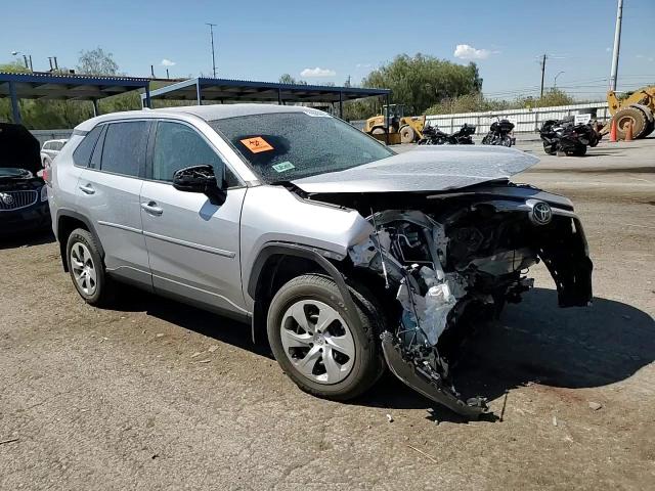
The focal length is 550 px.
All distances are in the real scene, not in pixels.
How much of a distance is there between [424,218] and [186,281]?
1.90m

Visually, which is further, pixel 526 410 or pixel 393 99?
pixel 393 99

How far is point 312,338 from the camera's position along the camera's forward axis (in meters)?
3.42

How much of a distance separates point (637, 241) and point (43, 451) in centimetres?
690

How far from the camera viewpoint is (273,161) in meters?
3.90

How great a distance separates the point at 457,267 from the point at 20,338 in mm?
3806

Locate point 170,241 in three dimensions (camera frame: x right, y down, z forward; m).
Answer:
(-1.19, -0.03, 4.16)

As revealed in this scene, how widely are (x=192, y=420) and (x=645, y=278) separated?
4641mm

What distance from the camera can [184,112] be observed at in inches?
171

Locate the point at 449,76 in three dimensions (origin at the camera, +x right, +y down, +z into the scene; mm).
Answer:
(17485, -24215, 78438)

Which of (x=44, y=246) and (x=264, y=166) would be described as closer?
(x=264, y=166)

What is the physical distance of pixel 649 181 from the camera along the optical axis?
40.2 feet

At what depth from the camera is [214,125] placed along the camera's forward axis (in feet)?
13.4

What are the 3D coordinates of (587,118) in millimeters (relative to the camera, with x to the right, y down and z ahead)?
(13196, -6456, 27797)

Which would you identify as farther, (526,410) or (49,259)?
(49,259)

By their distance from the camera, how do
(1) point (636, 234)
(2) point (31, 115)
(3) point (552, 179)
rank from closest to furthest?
1. (1) point (636, 234)
2. (3) point (552, 179)
3. (2) point (31, 115)

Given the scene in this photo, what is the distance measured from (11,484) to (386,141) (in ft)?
104

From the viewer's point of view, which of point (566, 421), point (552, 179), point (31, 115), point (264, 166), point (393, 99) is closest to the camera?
point (566, 421)

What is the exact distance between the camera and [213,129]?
4.03 meters

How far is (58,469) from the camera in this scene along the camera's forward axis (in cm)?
292

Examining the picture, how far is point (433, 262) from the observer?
10.9ft

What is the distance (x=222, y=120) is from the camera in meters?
4.19

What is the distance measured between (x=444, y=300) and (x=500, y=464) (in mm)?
908
